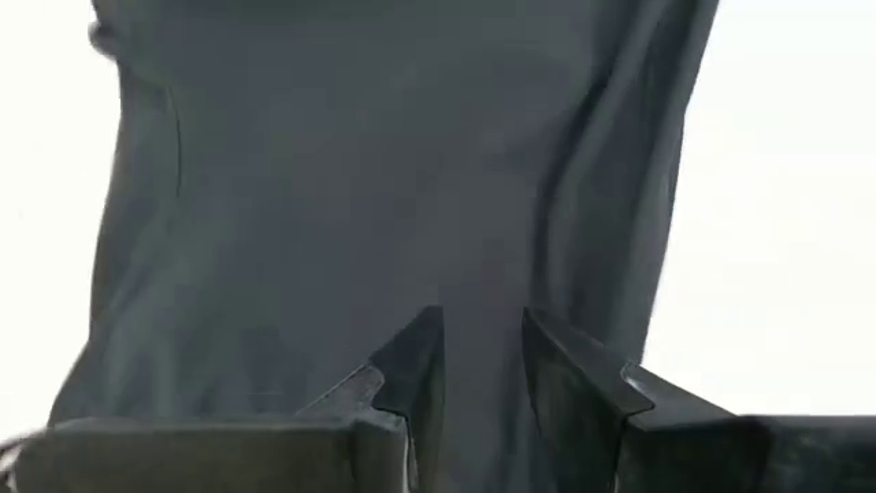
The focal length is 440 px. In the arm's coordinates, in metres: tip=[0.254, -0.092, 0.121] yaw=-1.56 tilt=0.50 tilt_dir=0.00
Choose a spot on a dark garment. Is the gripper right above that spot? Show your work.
Dark garment: at (393, 156)
Going straight down, the gripper lands at: (463, 323)
Gap right in the image ≈ -0.033 m
Gap up in the image ≈ 0.080 m
Image right, in the arm's axes = (cos(yaw), sin(yaw)) = (cos(-1.56), sin(-1.56)) = (0.011, -1.000)
Image up, in the arm's axes = (-sin(yaw), cos(yaw)) = (1.000, 0.011)
Move = gap right × image right + gap up × image up = -0.033 × (0.011, -1.000) + 0.080 × (1.000, 0.011) = (0.080, 0.034) m
Target = tip + move = (0.254, -0.092) + (0.080, 0.034) = (0.334, -0.058) m
Distance to move = √(0.080² + 0.034²) = 0.087 m
Lined up (within 0.02 m)? 0.087 ≥ 0.02, so no
